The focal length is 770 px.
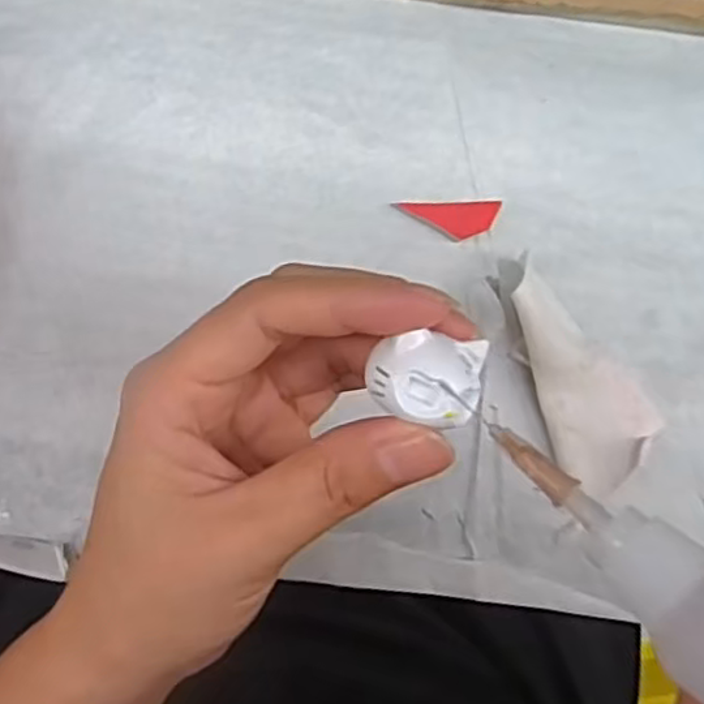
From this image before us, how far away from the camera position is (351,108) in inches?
12.02

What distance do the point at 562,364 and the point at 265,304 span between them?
16.5 cm

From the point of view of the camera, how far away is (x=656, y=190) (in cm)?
33.4

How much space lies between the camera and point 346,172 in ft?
1.001

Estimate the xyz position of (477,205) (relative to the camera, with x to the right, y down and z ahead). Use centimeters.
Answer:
(4.6, -5.9, 31.5)

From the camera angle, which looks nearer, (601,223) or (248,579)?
(248,579)

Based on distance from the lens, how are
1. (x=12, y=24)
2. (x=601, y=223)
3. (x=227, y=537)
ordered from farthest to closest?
(x=601, y=223)
(x=12, y=24)
(x=227, y=537)

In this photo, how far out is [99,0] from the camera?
28.3cm

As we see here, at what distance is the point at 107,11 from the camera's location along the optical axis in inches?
11.14

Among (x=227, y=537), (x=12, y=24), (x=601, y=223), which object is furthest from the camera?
(x=601, y=223)

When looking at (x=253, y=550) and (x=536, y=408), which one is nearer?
(x=253, y=550)

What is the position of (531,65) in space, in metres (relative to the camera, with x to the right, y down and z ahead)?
(0.069, -0.116, 0.320)

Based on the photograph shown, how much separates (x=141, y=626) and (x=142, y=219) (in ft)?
0.509

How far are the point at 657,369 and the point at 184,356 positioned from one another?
0.218 m

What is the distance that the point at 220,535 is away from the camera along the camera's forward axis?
17.7cm

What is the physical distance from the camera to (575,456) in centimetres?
32.0

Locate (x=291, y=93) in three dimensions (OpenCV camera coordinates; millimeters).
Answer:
(-25, -103, 299)

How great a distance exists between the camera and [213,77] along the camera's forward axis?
0.957 feet

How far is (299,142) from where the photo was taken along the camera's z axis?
299 millimetres

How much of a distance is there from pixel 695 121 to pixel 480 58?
8.8 centimetres

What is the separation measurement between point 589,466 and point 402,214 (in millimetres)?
114

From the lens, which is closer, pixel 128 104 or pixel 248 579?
pixel 248 579
